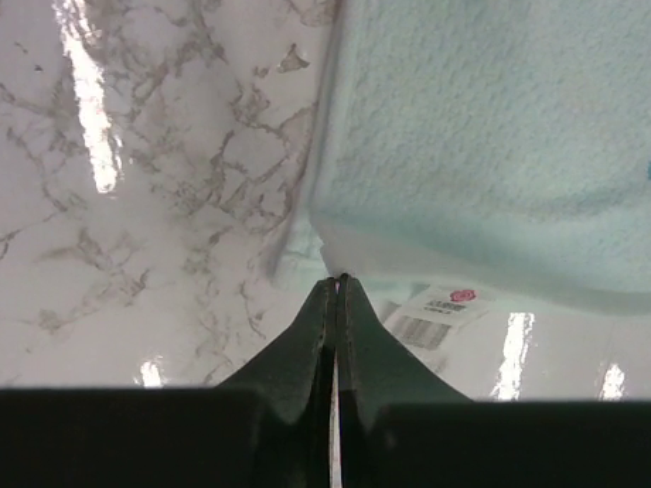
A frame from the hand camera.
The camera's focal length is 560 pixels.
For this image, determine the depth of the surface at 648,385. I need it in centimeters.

~24.8 cm

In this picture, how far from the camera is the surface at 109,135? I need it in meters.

~0.150 m

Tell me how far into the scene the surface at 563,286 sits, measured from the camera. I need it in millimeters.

~204 mm

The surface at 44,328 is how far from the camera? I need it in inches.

~6.9 in

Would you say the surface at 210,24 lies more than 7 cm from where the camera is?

yes

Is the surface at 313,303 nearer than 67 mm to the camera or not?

no

